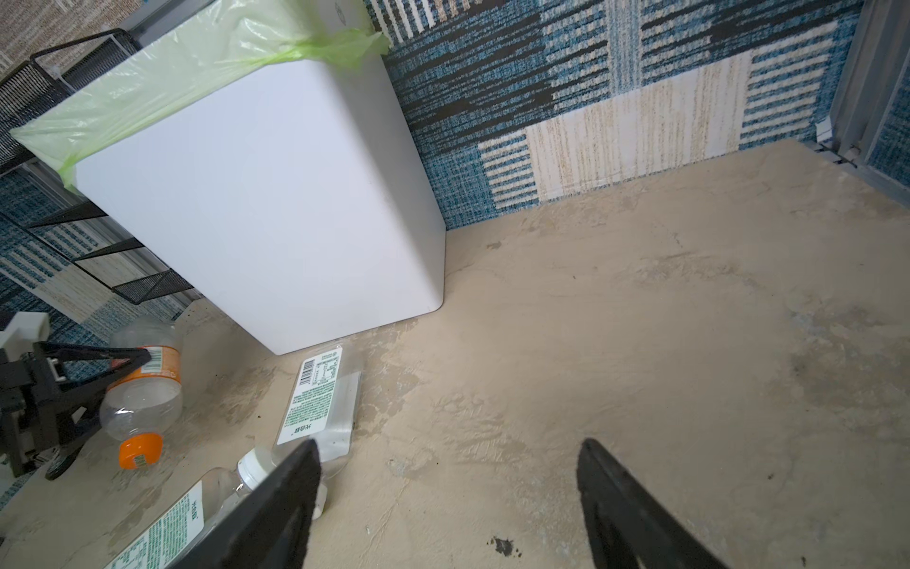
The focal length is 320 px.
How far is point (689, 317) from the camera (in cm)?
28.0
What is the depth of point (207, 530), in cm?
26.4
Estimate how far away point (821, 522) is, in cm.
17.5
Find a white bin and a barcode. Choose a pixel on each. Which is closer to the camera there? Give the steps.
White bin: pixel (273, 190), depth: about 29.6 cm
Barcode: pixel (311, 362), depth: about 36.0 cm
Compare the depths: 29.6 < 36.0
Closer: white bin
